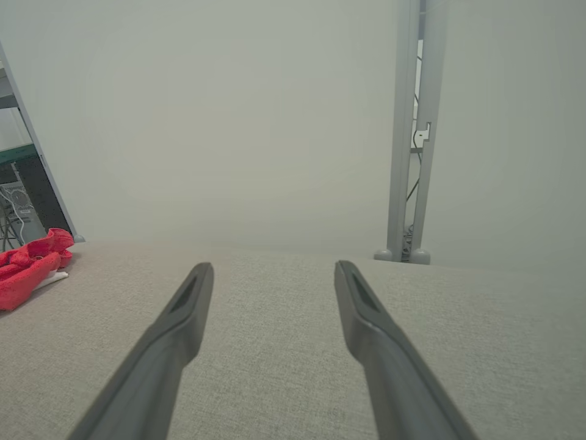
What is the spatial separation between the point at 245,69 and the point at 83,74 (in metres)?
0.427

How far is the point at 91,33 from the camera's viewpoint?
0.636 m

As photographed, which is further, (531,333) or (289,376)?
(531,333)

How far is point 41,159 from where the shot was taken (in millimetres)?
829

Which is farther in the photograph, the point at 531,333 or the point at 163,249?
the point at 163,249

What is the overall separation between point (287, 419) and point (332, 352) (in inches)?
2.59

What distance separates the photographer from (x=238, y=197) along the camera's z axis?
71.6cm

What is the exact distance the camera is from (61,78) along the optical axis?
701 millimetres

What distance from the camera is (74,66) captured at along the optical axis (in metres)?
0.680

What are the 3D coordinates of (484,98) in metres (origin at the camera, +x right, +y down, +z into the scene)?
(0.318, -0.202, 0.519)

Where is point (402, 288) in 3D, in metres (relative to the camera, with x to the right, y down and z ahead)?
(0.117, 0.074, 0.333)

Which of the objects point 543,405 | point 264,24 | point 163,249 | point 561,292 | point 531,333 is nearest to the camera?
point 543,405

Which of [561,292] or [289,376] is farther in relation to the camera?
[561,292]

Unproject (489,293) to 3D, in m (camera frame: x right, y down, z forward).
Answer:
(0.201, 0.075, 0.322)

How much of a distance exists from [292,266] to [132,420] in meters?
0.347

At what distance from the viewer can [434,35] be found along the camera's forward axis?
0.506m

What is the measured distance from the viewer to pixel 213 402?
0.210 meters

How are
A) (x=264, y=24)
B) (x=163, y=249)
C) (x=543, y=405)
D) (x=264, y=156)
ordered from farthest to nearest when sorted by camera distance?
(x=264, y=156) → (x=264, y=24) → (x=163, y=249) → (x=543, y=405)

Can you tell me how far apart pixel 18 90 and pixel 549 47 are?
1.187m

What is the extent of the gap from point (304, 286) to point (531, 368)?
0.662 ft

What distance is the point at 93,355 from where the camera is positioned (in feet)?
0.845

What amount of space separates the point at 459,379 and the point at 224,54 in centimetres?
63.5

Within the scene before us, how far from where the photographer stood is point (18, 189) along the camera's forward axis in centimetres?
109.8
